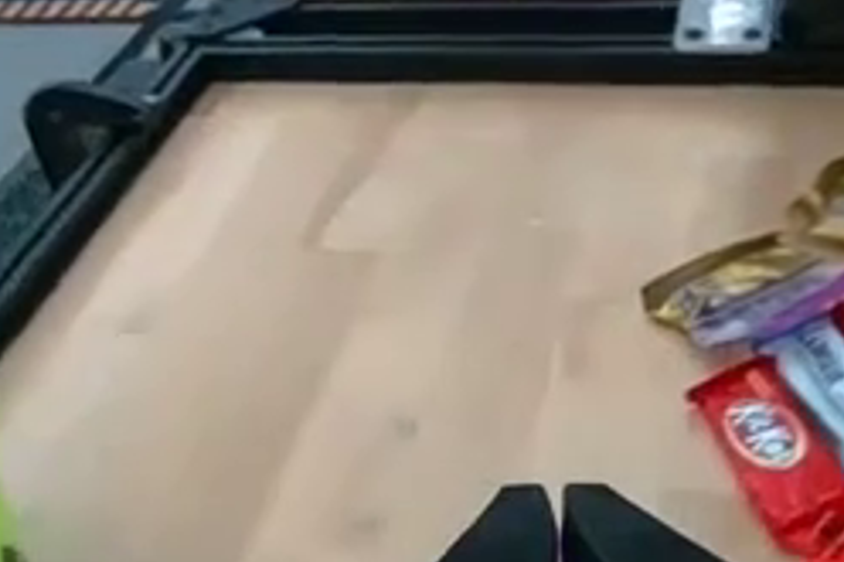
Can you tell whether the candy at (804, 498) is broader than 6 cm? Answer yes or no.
No
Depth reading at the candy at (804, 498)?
37.7 cm
